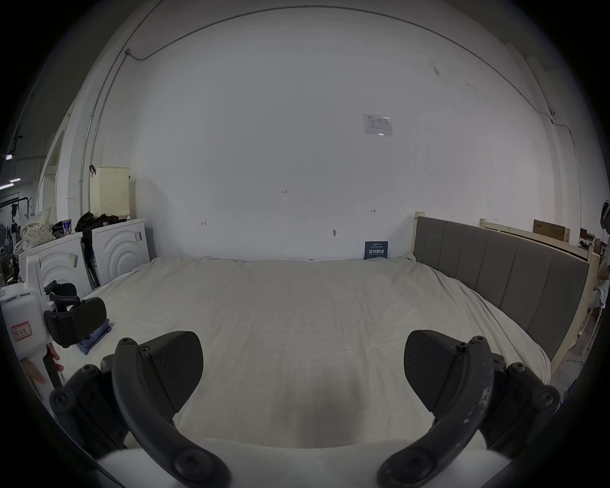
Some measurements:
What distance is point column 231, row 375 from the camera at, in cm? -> 32.4 cm
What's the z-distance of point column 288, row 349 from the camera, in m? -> 0.424 m
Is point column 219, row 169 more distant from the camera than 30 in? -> yes
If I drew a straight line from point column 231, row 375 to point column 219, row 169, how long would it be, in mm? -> 1266 mm
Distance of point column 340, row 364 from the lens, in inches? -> 14.5 in
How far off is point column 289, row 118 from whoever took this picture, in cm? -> 105.5 cm
